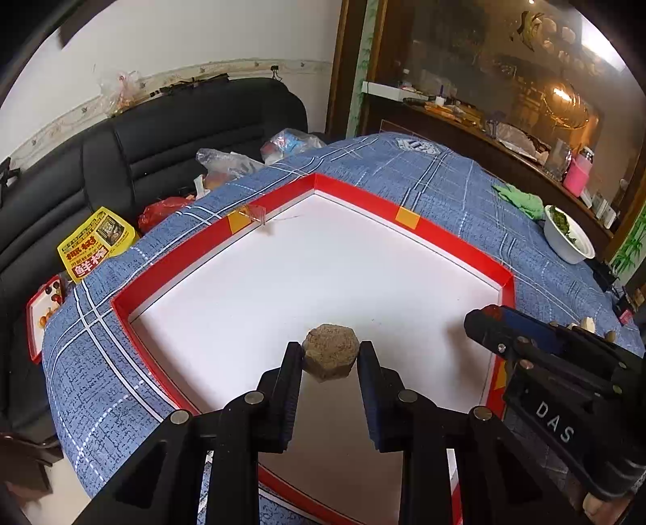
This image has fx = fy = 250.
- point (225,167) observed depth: 71.3 cm
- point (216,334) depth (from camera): 15.9 cm
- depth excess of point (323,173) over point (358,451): 21.5 cm
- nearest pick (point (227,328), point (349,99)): point (227,328)
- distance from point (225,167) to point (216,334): 74.7 cm
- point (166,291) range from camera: 17.3 cm
